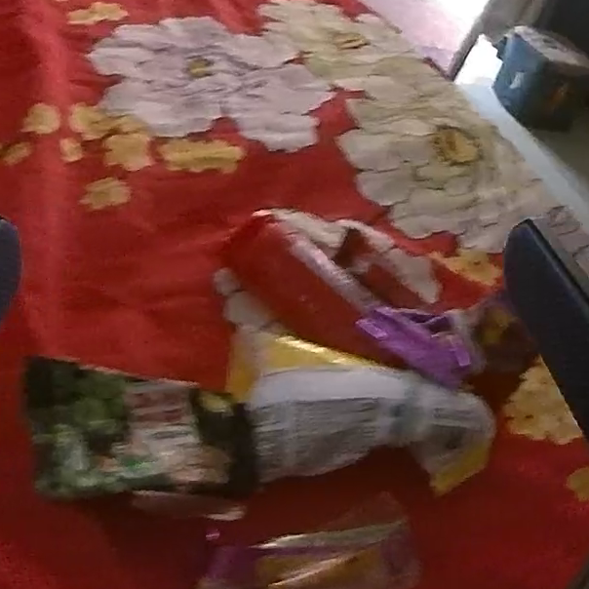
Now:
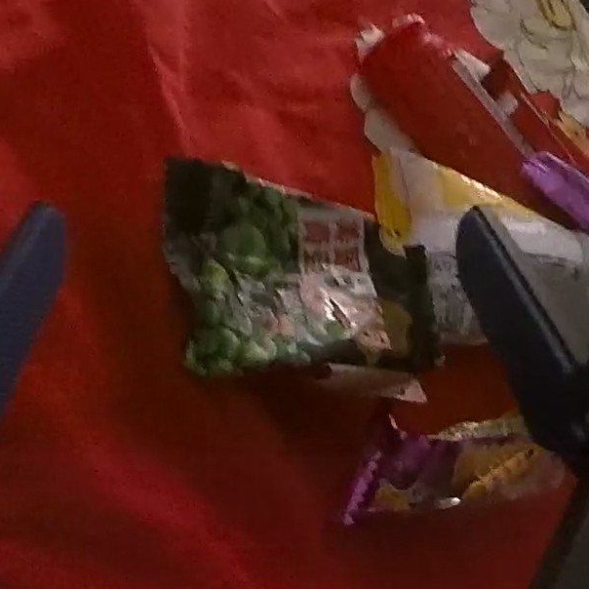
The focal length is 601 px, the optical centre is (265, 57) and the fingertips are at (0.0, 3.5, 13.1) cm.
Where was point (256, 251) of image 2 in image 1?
[97, 415]
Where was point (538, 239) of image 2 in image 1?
[356, 384]
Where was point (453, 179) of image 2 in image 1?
[284, 346]
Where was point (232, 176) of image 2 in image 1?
[71, 366]
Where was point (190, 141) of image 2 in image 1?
[53, 345]
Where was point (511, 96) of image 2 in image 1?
[361, 259]
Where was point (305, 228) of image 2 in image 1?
[134, 398]
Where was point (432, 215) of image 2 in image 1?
[263, 378]
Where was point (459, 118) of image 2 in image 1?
[301, 291]
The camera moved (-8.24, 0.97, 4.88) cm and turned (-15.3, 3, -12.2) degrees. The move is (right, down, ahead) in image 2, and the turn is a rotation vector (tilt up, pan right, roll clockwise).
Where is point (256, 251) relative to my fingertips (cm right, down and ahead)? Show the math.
Same point in image 1: (97, 415)
Lens distortion: too large to triangulate
Depth ≈ 13.6 cm
Right of the camera = (x − centre x) × depth ÷ focal length = (256 − 265) × 13.6 ÷ 601 = -0.2 cm
Down from the camera = (y − centre y) × depth ÷ focal length = (251 − 57) × 13.6 ÷ 601 = 4.4 cm
Offset = (right, down, depth) − fingertips = (-0.2, 4.4, 13.6) − (0.0, 3.5, 13.1) = (-0.2, 0.9, 0.5) cm
Between the fingers? maybe
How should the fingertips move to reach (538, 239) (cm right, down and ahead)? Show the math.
Same point in image 1: (356, 384)
Lens distortion: too large to triangulate
Depth ≈ 16.5 cm
Right of the camera ≈ 8.4 cm
Down from the camera ≈ 5.6 cm
Offset = (right, down, depth) − fingertips = (8.4, 5.6, 16.5) − (0.0, 3.5, 13.1) = (8.4, 2.1, 3.4) cm
Between the fingers? no
